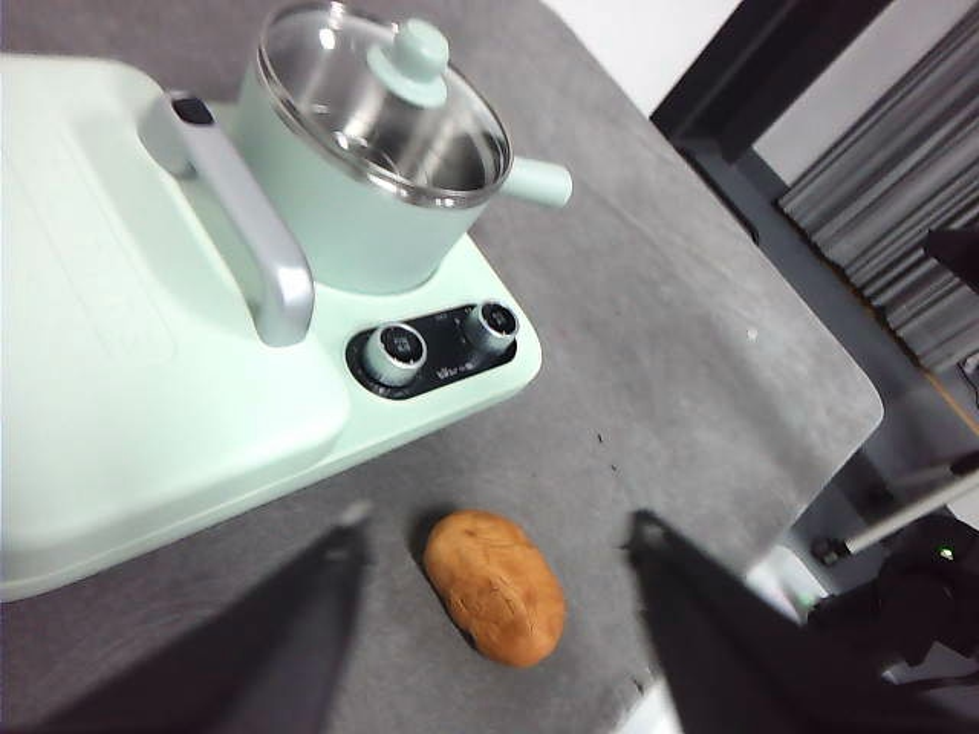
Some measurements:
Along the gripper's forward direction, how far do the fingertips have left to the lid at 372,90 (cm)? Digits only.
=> 31.1
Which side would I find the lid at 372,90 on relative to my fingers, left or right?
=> left
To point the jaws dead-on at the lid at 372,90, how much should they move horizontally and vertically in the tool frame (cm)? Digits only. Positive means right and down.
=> [-7.2, -8.0]
